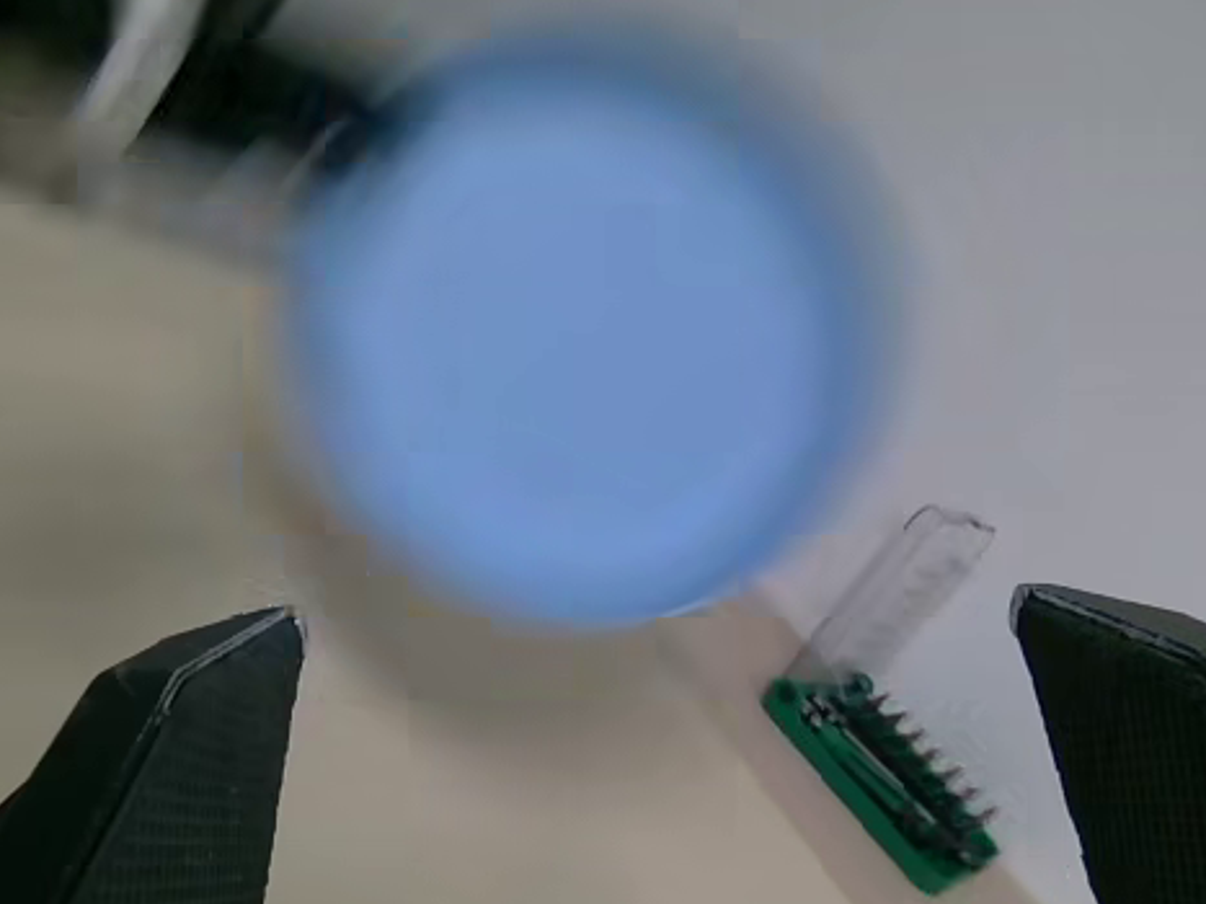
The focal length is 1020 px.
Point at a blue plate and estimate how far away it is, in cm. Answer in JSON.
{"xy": [644, 329], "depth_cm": 33.3}
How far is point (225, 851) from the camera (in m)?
0.080
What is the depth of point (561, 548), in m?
0.336
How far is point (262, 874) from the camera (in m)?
0.090
